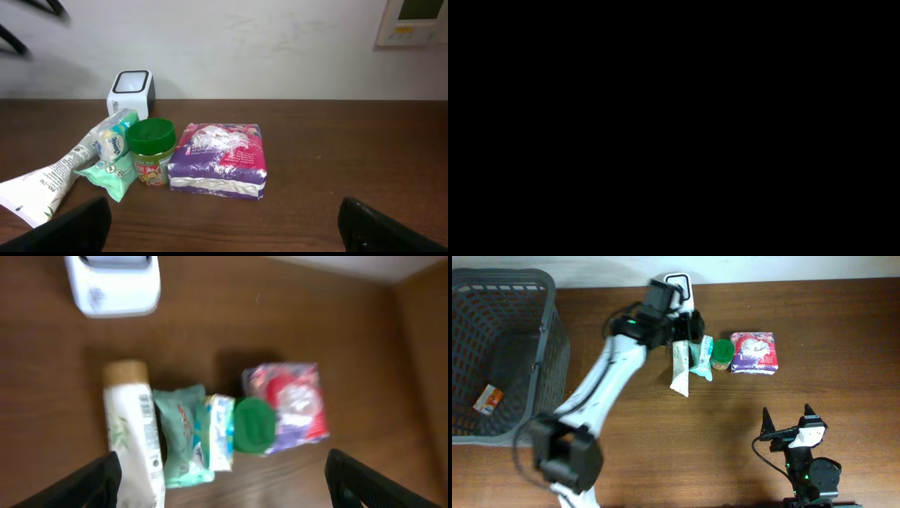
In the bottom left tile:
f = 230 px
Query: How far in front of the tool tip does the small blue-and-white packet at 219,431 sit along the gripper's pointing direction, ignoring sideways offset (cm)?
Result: 11.4 cm
